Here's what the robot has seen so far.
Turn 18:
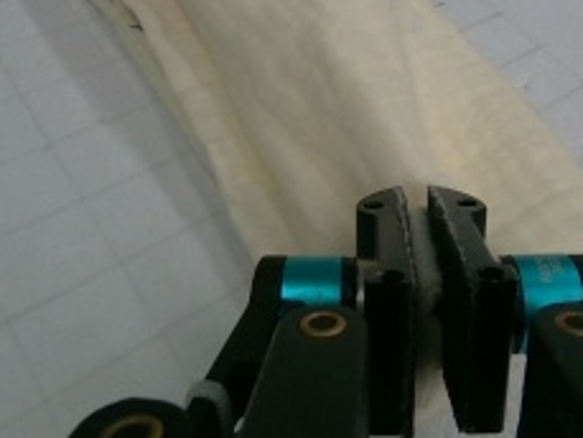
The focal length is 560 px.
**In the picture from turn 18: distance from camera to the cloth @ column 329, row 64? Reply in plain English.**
11.3 cm, roughly.

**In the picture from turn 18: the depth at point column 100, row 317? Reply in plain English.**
Maybe 11.9 cm.

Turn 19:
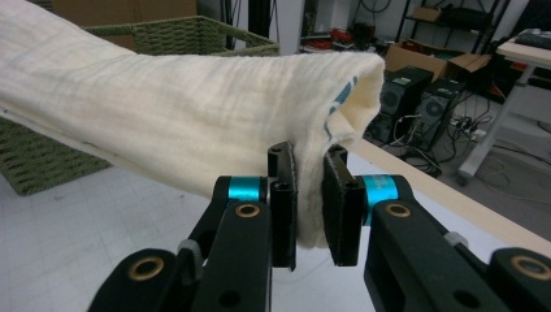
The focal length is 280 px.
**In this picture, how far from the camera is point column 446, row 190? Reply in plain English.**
That's 38.4 cm.

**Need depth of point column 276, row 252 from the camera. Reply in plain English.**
Close to 8.2 cm.

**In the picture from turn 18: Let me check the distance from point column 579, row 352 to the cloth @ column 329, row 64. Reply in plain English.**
7.5 cm or so.

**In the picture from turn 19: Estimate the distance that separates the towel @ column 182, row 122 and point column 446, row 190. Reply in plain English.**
About 38.1 cm.

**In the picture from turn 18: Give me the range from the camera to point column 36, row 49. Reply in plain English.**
16.0 cm or so.

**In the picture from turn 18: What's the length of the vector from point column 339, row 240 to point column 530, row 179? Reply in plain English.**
Approximately 4.2 cm.

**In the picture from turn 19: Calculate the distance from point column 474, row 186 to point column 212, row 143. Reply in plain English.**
My estimate is 165.4 cm.

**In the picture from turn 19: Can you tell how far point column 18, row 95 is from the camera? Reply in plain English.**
Point column 18, row 95 sits about 16.9 cm away.

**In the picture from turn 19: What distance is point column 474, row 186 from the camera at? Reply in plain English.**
The camera is 140.9 cm from point column 474, row 186.

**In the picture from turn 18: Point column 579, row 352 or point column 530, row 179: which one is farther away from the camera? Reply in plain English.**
I'd go with point column 530, row 179.

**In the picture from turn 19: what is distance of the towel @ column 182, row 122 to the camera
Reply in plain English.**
Roughly 12.9 cm from the viewpoint.

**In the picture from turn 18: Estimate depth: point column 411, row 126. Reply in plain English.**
About 10.6 cm.

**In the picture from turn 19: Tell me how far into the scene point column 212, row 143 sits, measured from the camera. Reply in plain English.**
The depth is 12.7 cm.

